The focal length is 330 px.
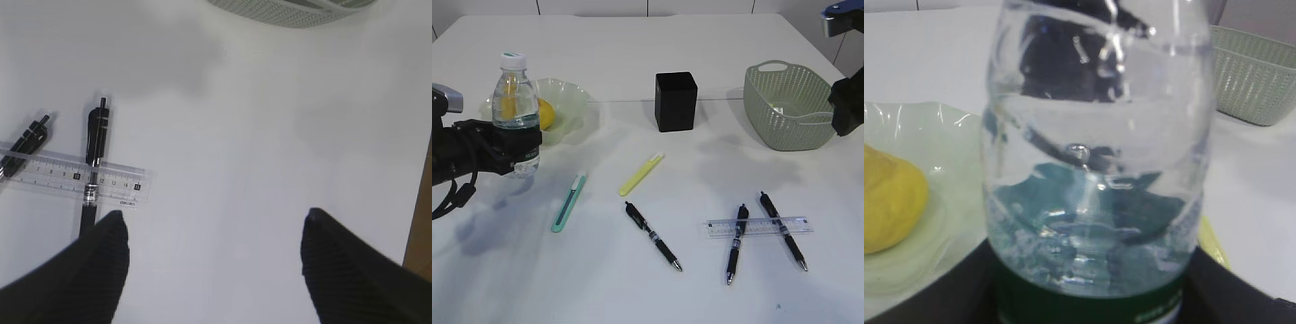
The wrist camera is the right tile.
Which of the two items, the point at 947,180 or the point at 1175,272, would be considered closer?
the point at 1175,272

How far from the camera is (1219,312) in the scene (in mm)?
64

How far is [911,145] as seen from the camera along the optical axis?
32.3cm

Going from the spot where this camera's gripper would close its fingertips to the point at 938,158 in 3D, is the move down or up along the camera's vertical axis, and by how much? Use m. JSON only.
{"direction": "up", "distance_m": 0.025}

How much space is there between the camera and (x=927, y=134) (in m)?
0.33

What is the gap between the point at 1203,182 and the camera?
36.4 cm

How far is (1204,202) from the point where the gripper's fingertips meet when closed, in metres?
0.25

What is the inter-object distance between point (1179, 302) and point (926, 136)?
30.2 centimetres

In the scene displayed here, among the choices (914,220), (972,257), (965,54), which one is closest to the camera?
(972,257)

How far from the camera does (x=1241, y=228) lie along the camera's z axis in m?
0.31

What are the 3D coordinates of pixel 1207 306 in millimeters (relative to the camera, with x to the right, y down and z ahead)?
(26, 31, 67)

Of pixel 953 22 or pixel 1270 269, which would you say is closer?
pixel 1270 269

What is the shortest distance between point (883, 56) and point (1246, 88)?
572mm

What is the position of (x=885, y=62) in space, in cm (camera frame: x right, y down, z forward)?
(-31.2, -14.3, 53.8)

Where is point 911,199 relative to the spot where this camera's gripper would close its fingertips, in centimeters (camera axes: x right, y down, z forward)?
(-12.5, 0.3, 12.2)

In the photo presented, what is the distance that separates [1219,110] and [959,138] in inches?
15.22

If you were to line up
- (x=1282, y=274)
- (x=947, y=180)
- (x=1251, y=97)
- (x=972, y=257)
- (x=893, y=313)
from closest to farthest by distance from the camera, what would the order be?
(x=893, y=313)
(x=972, y=257)
(x=1282, y=274)
(x=947, y=180)
(x=1251, y=97)

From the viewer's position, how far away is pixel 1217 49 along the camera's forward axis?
48.2 centimetres

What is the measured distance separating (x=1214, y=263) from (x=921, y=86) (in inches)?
19.39

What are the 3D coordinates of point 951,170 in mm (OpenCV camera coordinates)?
(-124, 19, 320)

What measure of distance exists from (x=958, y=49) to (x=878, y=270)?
0.48 meters

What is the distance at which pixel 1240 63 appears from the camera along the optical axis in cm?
46.4

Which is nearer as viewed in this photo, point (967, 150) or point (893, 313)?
point (893, 313)

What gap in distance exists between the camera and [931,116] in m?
0.33

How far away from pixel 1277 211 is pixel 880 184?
1.160ft

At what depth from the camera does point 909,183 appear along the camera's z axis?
242 millimetres

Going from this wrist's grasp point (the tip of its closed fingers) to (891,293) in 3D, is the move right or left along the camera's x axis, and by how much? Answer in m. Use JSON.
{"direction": "left", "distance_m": 0.129}
